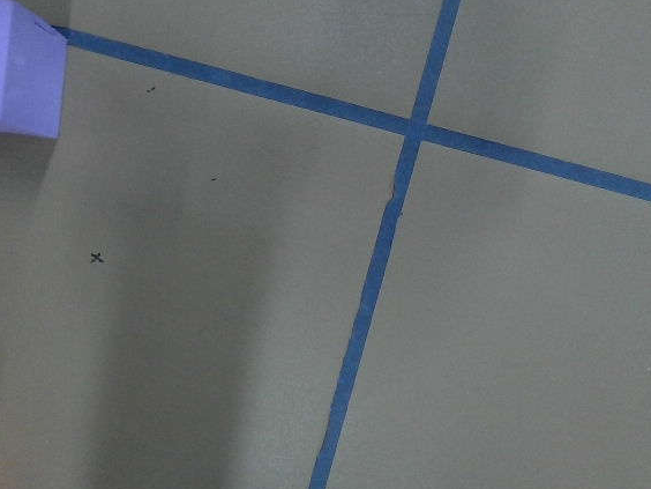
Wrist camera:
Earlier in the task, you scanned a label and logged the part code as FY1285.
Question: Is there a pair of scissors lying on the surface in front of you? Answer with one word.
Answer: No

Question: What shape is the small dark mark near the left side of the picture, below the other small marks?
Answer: It is shaped like a small X.

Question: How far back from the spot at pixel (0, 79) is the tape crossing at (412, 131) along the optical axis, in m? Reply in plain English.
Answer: The depth of the tape crossing at (412, 131) exceeds that of the spot at pixel (0, 79) by 0.066 m.

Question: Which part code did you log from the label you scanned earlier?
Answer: Part code FY1285

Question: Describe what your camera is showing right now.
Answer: A plain grey surface is marked with two crossing strips of blue tape, with a few small dark marks on it and part of a purple object at the upper left.

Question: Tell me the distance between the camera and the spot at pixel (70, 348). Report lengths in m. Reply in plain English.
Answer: The spot at pixel (70, 348) appears at a camera distance of 0.323 m.

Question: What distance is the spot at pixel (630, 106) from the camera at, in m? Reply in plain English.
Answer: The scene depth at the spot at pixel (630, 106) is 0.326 m.

